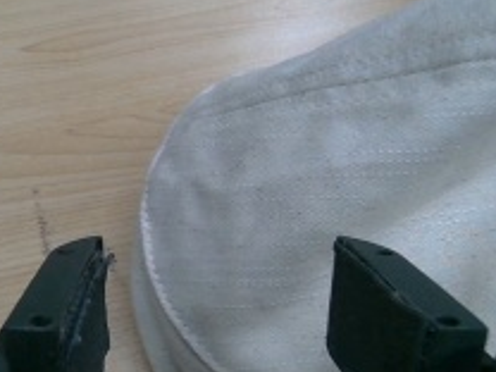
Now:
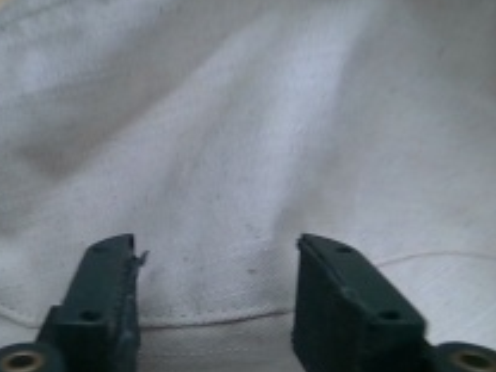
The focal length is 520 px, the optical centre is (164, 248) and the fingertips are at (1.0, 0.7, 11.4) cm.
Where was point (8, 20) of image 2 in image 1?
[312, 86]
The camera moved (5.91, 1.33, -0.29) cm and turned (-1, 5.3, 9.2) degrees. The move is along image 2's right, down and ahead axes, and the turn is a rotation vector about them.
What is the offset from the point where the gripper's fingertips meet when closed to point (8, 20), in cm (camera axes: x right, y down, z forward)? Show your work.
Same point in image 1: (312, 86)
Lens distortion: small
Corrected for the turn = (312, 86) rotated by (1, -5.3, -9.2) degrees = (234, 62)
Parallax in x = 234 - 8 = 226 px
Pixels from centre = 234 - 164 = 70 px
Depth = (focal length · move right - pixels from centre · move ahead) / parallax = (520 · 5.91 - 70 · (-0.29)) / 226 = (3073.2 - (-20.3)) / 226 = 3093.5 / 226 = 13.7 cm
Right of the camera = (x - centre x) · depth / focal length = (8 - 164) · 13.7 / 520 = -4.1 cm
Down from the camera = (y - centre y) · depth / focal length = (20 - 248) · 13.7 / 520 = -6.0 cm
Offset = (right, down, depth) - fingertips = (-4.1, -6.0, 13.7) - (1.0, 0.7, 11.4) = (-5.1, -6.7, 2.3) cm
Would closing now pinch that exact spot? no
